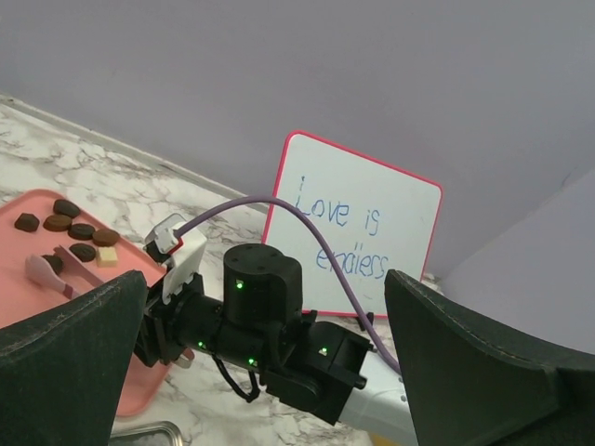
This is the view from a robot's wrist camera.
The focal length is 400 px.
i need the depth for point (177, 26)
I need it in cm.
64.2
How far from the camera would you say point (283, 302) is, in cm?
35.4
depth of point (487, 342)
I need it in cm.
8.2
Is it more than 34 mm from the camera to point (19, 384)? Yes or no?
Yes
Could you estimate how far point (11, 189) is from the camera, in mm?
558
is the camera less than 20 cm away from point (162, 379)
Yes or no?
No
